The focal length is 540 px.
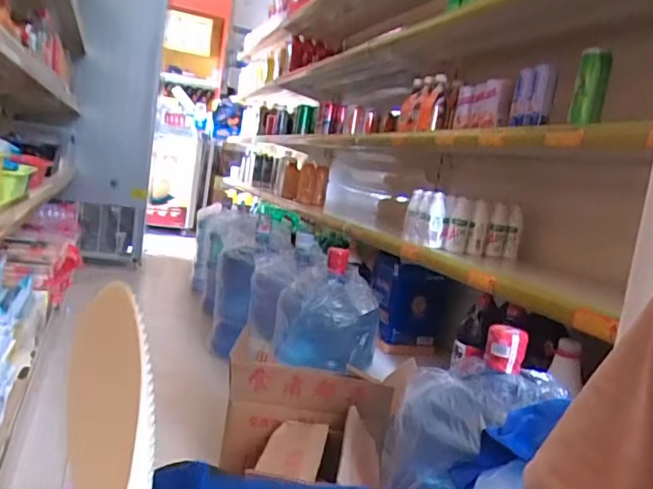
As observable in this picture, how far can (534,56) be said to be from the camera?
3.888 ft

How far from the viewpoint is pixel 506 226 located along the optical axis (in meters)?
1.438

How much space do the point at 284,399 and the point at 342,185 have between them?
1903 mm

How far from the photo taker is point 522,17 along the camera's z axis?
117.9cm

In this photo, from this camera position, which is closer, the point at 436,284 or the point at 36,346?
the point at 36,346

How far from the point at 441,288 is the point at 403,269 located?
0.165 m

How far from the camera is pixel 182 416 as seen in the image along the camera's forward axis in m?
1.425

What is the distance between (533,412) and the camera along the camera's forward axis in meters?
0.642

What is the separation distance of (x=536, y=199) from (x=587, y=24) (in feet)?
1.586

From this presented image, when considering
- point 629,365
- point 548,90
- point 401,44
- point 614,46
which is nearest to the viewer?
point 629,365

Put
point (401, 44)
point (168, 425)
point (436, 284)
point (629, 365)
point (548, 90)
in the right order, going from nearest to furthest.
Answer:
point (629, 365) → point (548, 90) → point (168, 425) → point (401, 44) → point (436, 284)

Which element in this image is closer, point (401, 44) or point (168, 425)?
point (168, 425)

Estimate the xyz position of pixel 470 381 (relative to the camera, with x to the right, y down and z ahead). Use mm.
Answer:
(224, 213, 824)

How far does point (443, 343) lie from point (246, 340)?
66.3cm

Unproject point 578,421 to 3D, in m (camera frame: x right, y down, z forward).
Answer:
(0.141, 0.100, 0.298)

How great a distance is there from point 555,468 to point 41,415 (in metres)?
1.674

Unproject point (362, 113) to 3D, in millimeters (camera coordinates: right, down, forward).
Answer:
(139, -504, 2055)

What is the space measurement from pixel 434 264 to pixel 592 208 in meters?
0.515

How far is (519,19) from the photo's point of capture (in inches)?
46.52

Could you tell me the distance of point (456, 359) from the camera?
3.972ft

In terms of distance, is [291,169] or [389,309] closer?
[389,309]

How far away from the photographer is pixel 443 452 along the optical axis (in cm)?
73.4

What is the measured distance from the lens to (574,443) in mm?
292
